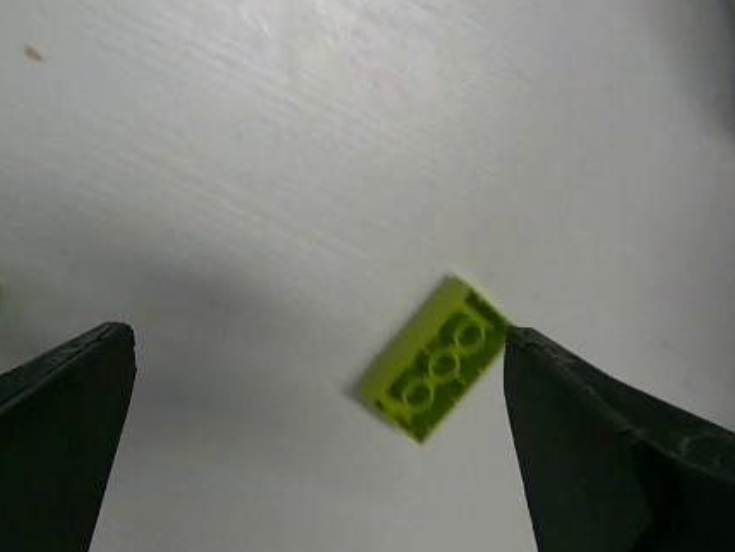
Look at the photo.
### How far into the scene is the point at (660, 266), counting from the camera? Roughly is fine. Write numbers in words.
thirty-two centimetres

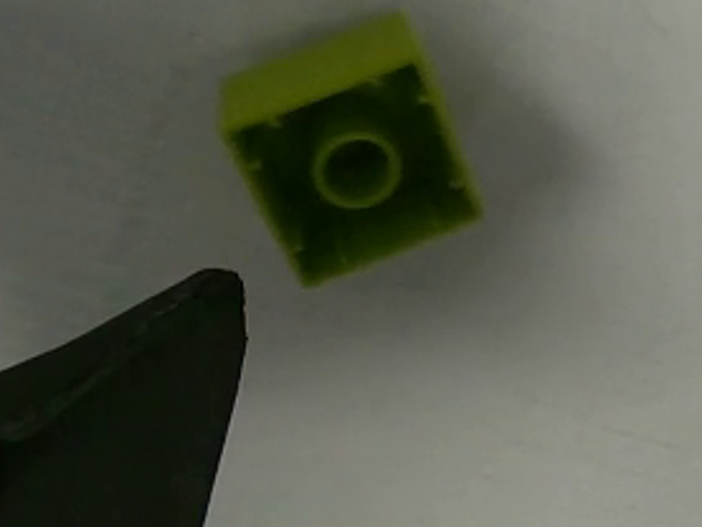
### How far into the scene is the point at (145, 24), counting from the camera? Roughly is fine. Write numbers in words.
sixteen centimetres

